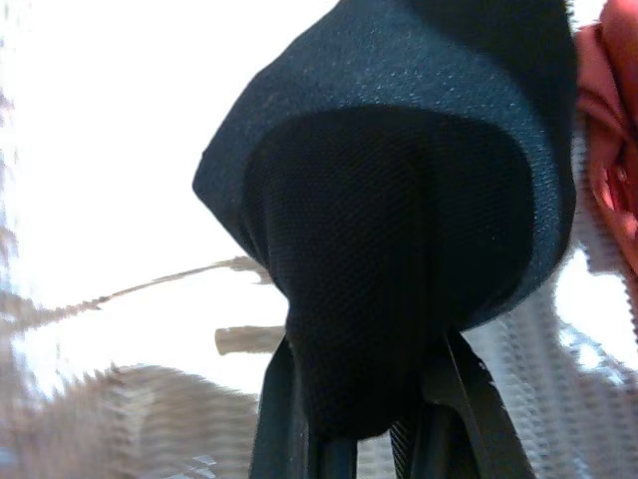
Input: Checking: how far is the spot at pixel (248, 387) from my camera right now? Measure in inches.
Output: 6.8 inches.
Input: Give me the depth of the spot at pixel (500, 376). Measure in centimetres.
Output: 18.4 centimetres.
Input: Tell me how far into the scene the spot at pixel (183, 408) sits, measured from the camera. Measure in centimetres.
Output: 16.9 centimetres.
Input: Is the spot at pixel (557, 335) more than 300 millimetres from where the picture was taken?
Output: No.
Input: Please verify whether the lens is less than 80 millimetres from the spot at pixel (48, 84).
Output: No.
